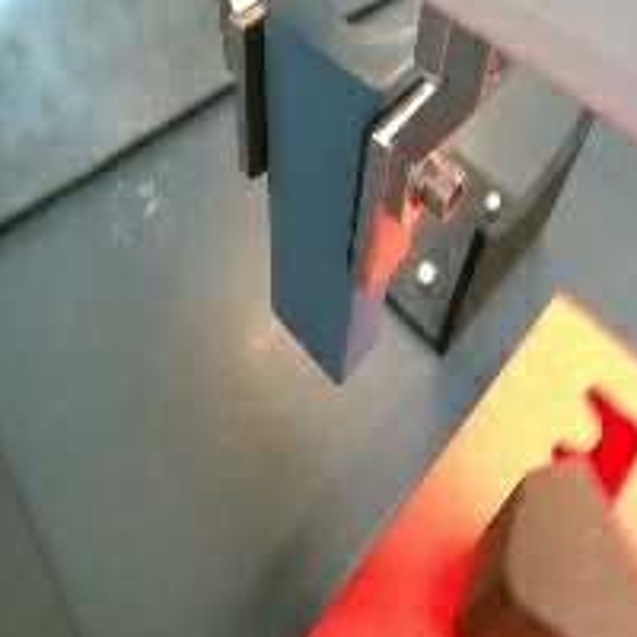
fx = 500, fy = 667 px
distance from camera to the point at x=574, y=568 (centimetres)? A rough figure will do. The camera is 14 cm from the point at x=574, y=568.
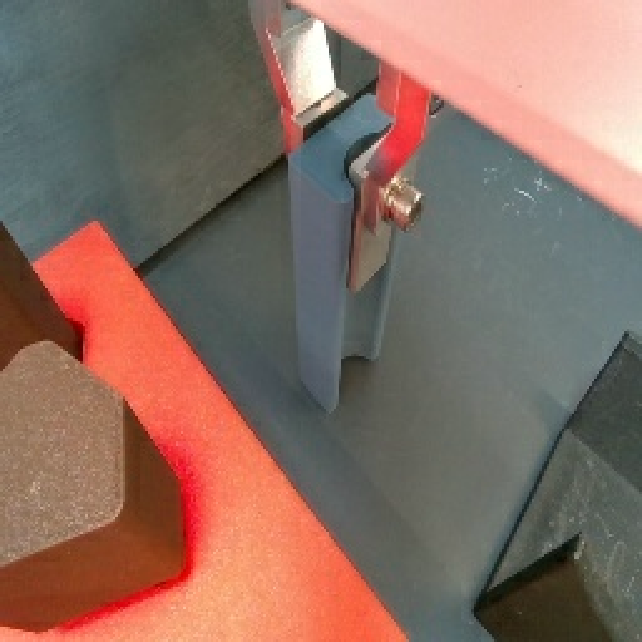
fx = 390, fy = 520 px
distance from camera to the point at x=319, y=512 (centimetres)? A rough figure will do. The camera is 17 cm from the point at x=319, y=512.
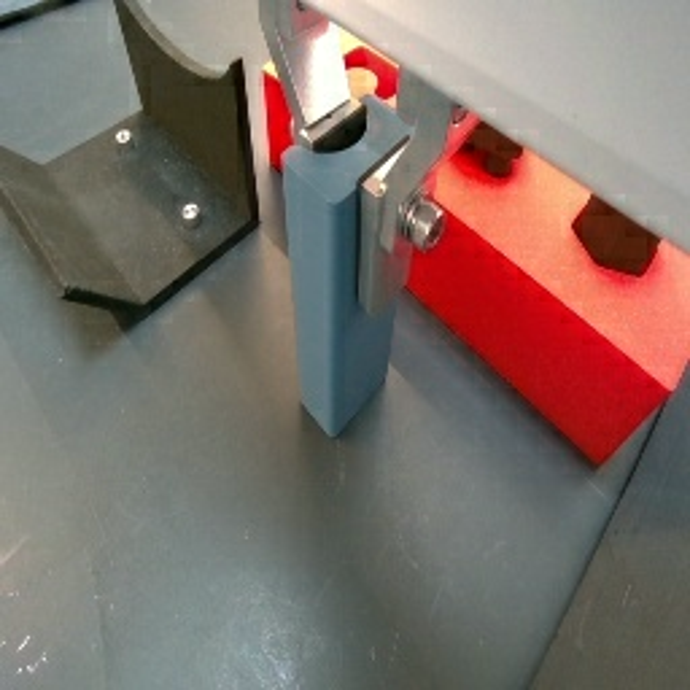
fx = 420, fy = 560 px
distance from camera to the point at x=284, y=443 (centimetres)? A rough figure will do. The camera is 19 cm from the point at x=284, y=443.
